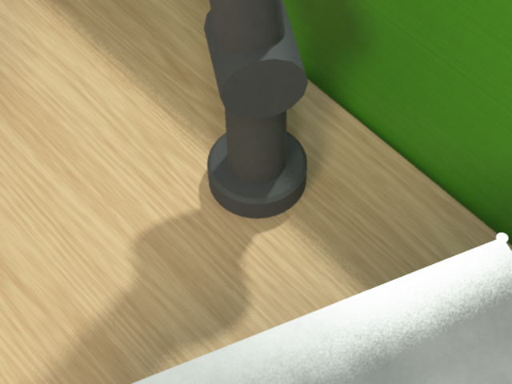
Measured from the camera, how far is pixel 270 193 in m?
1.075

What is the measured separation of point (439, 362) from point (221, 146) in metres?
0.413

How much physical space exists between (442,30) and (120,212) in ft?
1.267

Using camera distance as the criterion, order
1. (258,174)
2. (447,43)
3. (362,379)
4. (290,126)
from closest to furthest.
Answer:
(362,379)
(447,43)
(258,174)
(290,126)

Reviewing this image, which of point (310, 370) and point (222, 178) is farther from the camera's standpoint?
point (222, 178)

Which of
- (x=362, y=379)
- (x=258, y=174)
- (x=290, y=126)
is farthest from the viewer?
(x=290, y=126)

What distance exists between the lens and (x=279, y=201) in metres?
1.078

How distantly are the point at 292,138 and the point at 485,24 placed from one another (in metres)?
0.270

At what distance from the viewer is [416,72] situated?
1.046 m

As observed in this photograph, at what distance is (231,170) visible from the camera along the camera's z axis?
3.570ft

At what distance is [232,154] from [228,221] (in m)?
0.080

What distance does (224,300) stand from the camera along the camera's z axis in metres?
1.044

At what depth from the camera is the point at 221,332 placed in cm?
102.3

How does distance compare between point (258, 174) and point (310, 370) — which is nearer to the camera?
point (310, 370)

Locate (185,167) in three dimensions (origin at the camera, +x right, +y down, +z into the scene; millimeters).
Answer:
(-77, -27, 1139)

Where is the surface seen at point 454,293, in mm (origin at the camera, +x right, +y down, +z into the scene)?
(156, 79, 815)

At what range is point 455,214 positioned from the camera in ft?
3.607

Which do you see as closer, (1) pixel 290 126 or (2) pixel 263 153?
(2) pixel 263 153

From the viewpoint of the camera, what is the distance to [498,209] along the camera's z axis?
3.515 ft

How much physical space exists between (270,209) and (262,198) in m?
0.019

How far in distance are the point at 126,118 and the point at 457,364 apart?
0.543 m

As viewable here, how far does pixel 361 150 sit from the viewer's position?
45.27 inches

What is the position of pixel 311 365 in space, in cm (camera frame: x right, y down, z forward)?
(4.2, 13.0, 78.1)
